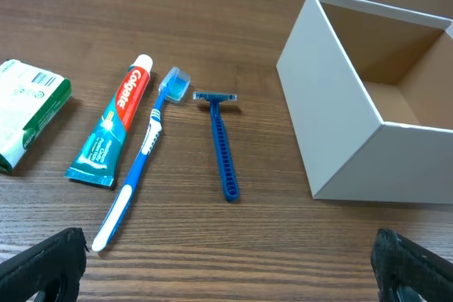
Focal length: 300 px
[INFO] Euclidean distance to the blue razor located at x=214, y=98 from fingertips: 8.3 inches
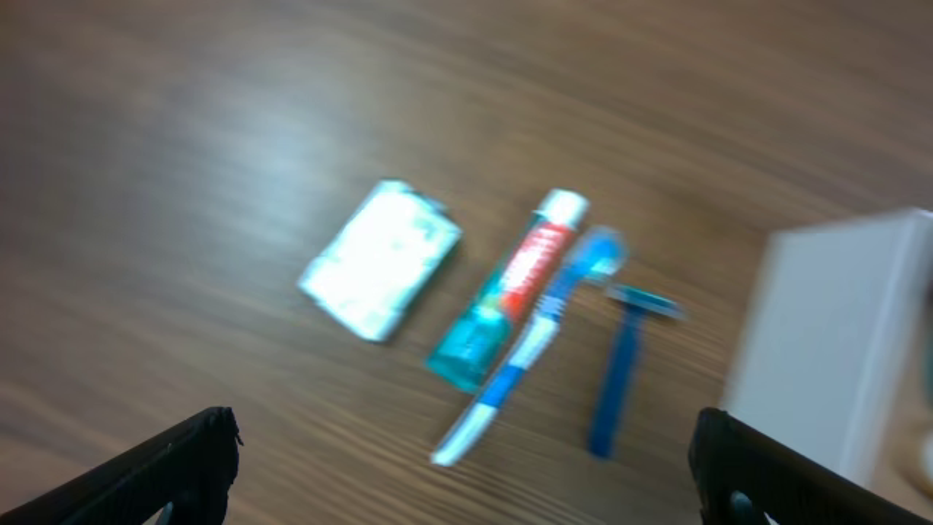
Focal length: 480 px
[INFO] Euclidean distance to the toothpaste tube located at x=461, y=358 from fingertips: 8.2 inches
